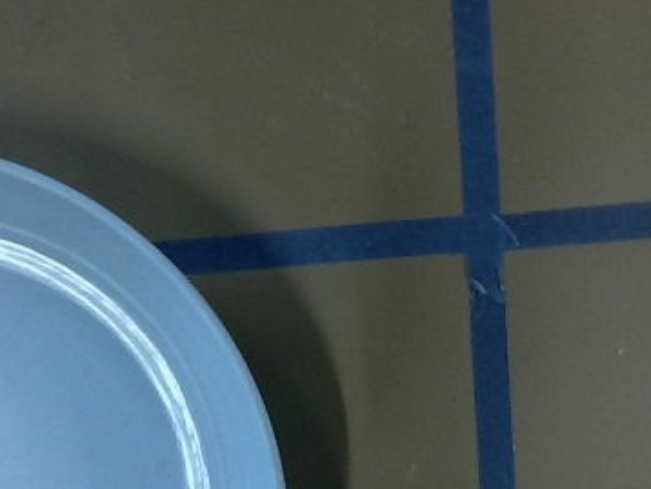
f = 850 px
Query: I'd like the distance from the camera to the spot at pixel (268,131). Answer in inches. Answer in a sentence.
Result: Along the camera's viewing axis, the spot at pixel (268,131) is 9.0 in out.
Query: Depth to the spot at pixel (124,379), please. Answer in inches. Answer in a sentence.
Result: From the viewpoint of this photo, the spot at pixel (124,379) is 8.9 in away.
Query: need distance the spot at pixel (495,409) to the spot at pixel (40,182)
Answer in inches. Answer in a sentence.
Result: A straight line from the spot at pixel (495,409) to the spot at pixel (40,182) would be 5.3 in long.
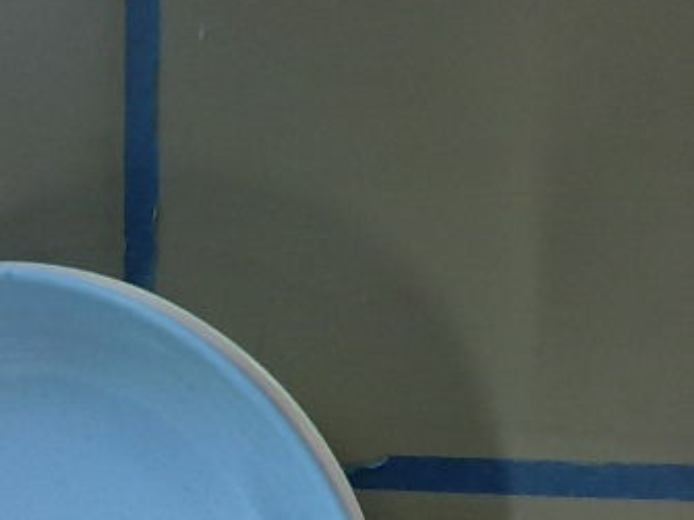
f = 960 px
Query: I'd like the distance from the camera to the spot at pixel (127,384). Answer in inches. Answer in a sentence.
Result: Along the camera's viewing axis, the spot at pixel (127,384) is 10.5 in out.
Query: Depth to the spot at pixel (71,121), please. Answer in inches. Answer in a sentence.
Result: From the viewpoint of this photo, the spot at pixel (71,121) is 11.6 in away.
Query: need distance the spot at pixel (572,276) to the spot at pixel (127,384)
Answer in inches. Answer in a sentence.
Result: A straight line from the spot at pixel (572,276) to the spot at pixel (127,384) would be 5.1 in long.
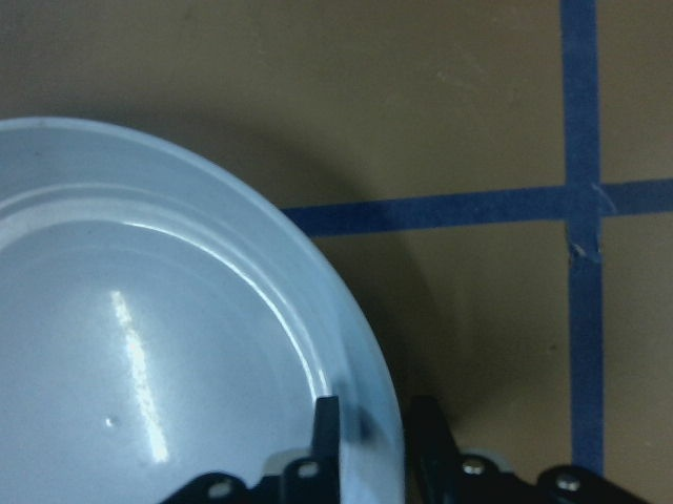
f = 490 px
Query: I'd like the distance from the camera to the spot at pixel (493,69). Answer in inches. Answer in a sentence.
Result: Along the camera's viewing axis, the spot at pixel (493,69) is 5.6 in out.
Query: Depth to the spot at pixel (119,408), please. Answer in inches. Answer in a sentence.
Result: From the viewpoint of this photo, the spot at pixel (119,408) is 6.5 in away.
Query: need distance the spot at pixel (53,437) to the spot at pixel (185,54)
Answer in inches. Answer in a sentence.
Result: A straight line from the spot at pixel (53,437) to the spot at pixel (185,54) would be 5.4 in long.
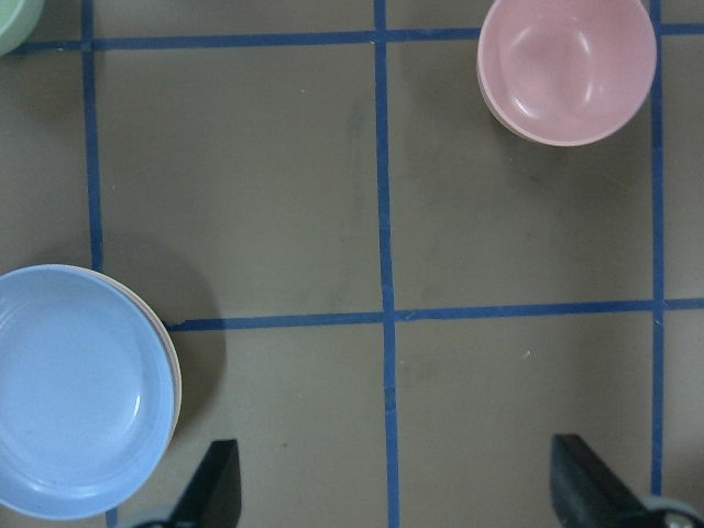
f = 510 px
Query: I'd like the distance from the camera to the spot at pixel (173,77). Answer in inches. Answer in a sentence.
Result: Along the camera's viewing axis, the spot at pixel (173,77) is 17.4 in out.
Query: Depth to the spot at pixel (375,28), please. Answer in inches. Answer in a sentence.
Result: From the viewpoint of this photo, the spot at pixel (375,28) is 17.4 in away.
Query: need distance the spot at pixel (375,28) to the spot at pixel (353,427)
Answer in inches. Answer in a sentence.
Result: A straight line from the spot at pixel (375,28) to the spot at pixel (353,427) would be 13.9 in long.
